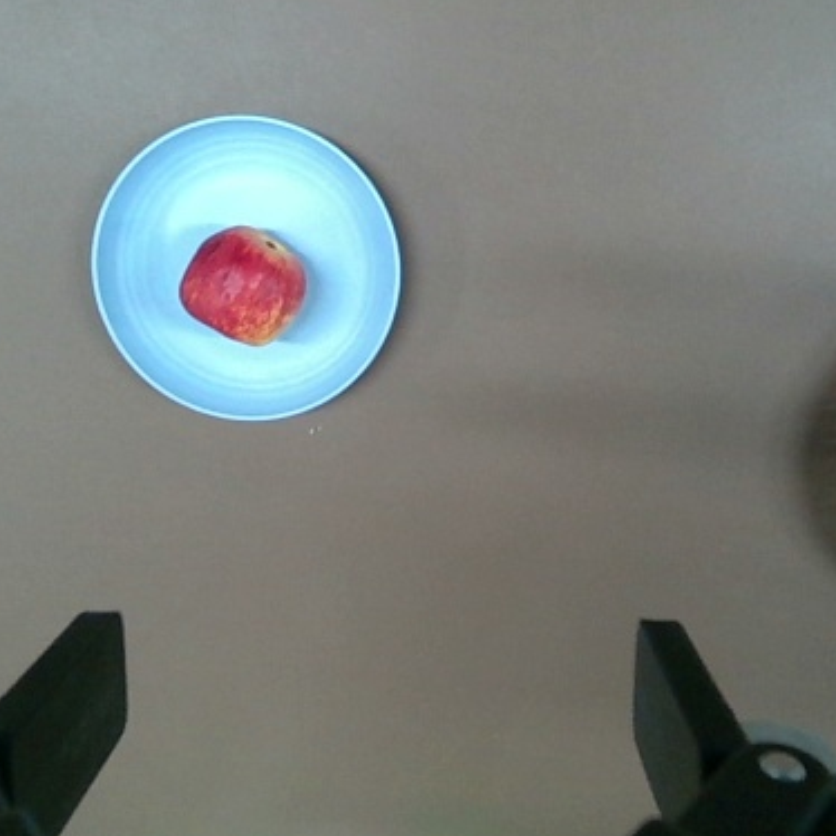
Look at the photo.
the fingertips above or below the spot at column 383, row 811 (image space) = above
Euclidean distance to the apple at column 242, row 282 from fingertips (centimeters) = 37.6
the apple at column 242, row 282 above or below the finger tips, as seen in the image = above
